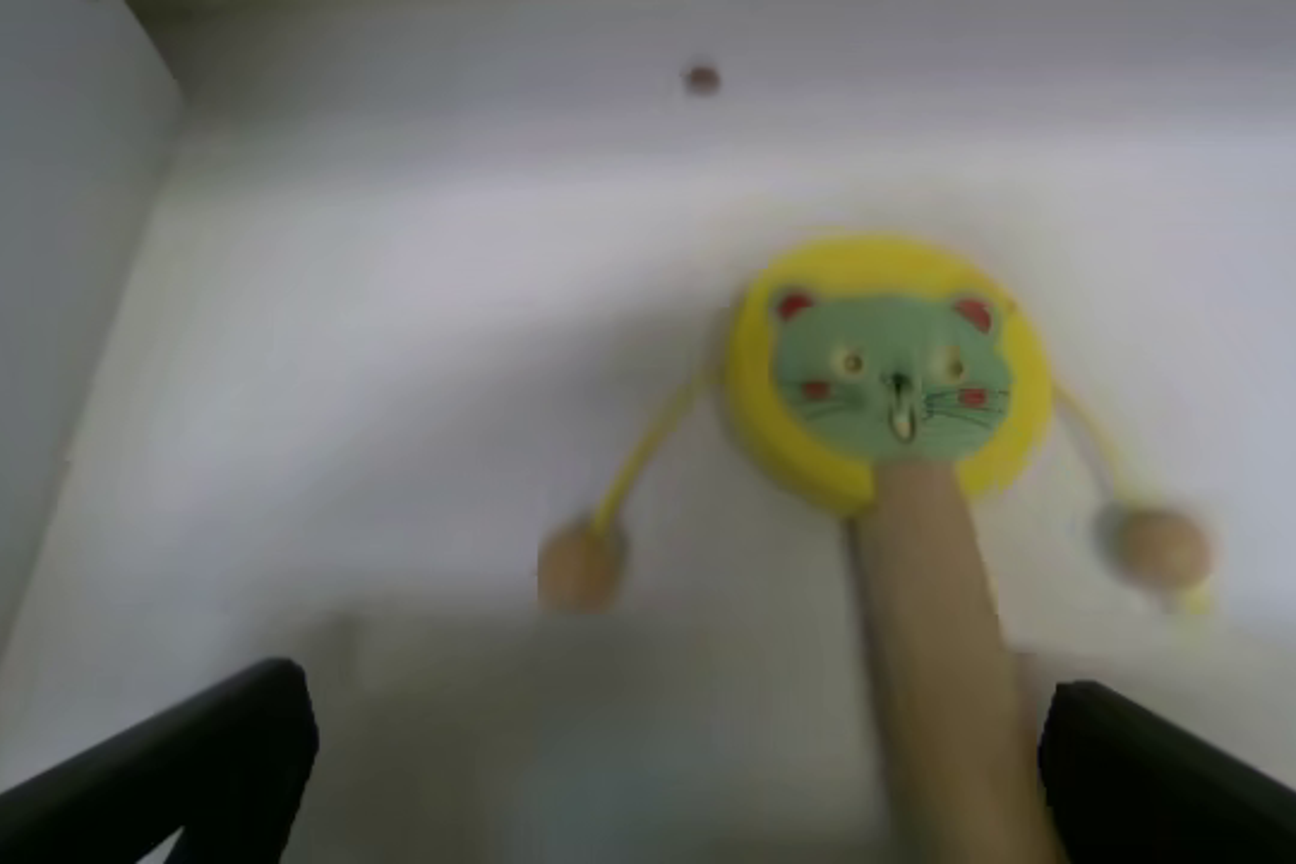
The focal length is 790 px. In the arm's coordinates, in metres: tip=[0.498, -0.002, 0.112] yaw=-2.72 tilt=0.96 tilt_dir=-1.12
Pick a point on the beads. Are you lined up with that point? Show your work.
Beads: at (572, 565)
Where the gripper would land if it went straight down: (693, 697)
Error right in the image ~ -0.020 m
Error up in the image ~ 0.019 m
Image right, in the arm's axes = (cos(yaw), sin(yaw)) = (cos(-2.72), sin(-2.72)) = (-0.912, -0.409)
Image up, in the arm's axes = (-sin(yaw), cos(yaw)) = (0.409, -0.912)
Move = error right * image right + error up * image up = -0.020 * (-0.912, -0.409) + 0.019 * (0.409, -0.912) = (0.026, -0.009) m
New position = tip + move = (0.498, -0.002) + (0.026, -0.009) = (0.524, -0.011) m
Distance to move = sqrt(0.026**2 + (-0.009)**2) = 0.028 m
Lined up (within 0.02 m)? 0.028 >= 0.02, so no
